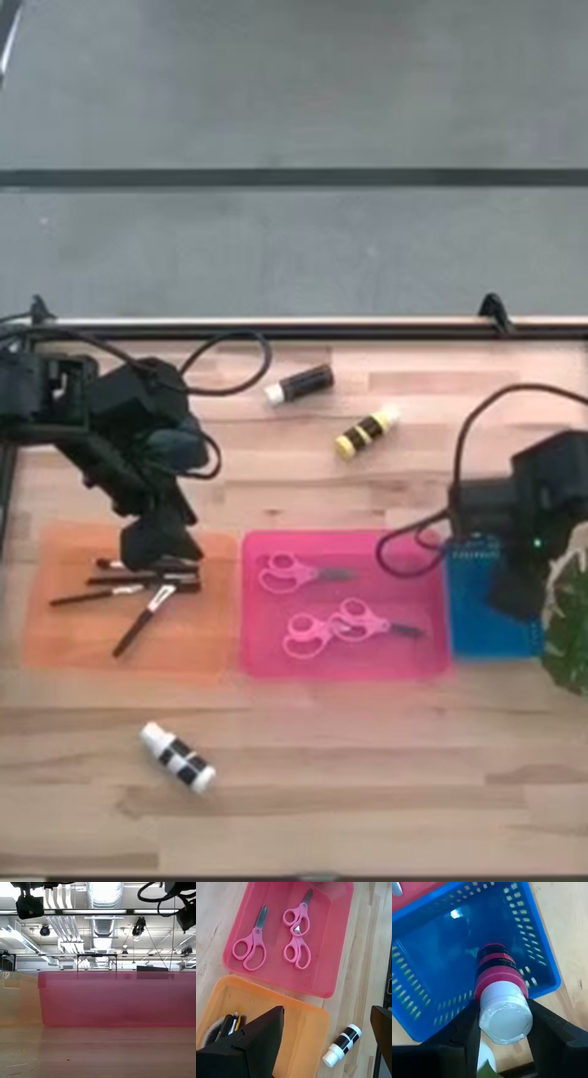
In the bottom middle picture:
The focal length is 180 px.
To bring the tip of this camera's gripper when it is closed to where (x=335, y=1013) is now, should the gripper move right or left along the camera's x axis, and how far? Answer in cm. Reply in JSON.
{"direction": "right", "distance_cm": 7.1}

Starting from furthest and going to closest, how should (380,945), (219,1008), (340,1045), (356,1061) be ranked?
1. (380,945)
2. (356,1061)
3. (340,1045)
4. (219,1008)

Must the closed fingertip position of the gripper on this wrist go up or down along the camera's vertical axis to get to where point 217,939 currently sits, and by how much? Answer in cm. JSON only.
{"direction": "up", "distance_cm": 8.7}

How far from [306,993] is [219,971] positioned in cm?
16.0

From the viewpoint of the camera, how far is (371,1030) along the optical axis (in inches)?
16.68

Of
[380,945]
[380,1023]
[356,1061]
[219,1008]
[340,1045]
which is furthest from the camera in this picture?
[380,945]

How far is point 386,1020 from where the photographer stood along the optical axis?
3.29 inches

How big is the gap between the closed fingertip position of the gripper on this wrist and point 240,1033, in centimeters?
5.6

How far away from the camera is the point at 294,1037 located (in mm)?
338

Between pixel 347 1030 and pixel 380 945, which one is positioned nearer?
pixel 347 1030

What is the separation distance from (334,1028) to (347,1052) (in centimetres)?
5.4

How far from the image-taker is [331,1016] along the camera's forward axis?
37.8cm

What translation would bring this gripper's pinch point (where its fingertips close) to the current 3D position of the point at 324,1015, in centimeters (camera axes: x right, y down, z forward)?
(3.4, 4.2, 20.1)

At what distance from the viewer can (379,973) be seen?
1.487ft

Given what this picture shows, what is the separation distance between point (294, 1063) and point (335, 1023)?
0.393 ft

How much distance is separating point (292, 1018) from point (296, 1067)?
0.298 feet

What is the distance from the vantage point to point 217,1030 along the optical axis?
0.917 ft

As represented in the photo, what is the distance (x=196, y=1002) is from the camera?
28.2 cm

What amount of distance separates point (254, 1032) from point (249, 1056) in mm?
11

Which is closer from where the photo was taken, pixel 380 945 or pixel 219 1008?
pixel 219 1008

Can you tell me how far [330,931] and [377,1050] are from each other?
0.32m

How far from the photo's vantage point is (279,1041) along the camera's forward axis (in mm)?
97

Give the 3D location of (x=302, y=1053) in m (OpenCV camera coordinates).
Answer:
(0.018, 0.139, 0.333)

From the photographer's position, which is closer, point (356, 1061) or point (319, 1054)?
point (319, 1054)

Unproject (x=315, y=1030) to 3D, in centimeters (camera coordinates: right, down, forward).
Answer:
(4.3, 9.7, 33.3)

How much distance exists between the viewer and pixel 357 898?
1.456 feet

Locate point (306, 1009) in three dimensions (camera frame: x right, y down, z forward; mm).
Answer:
(25, 59, 350)
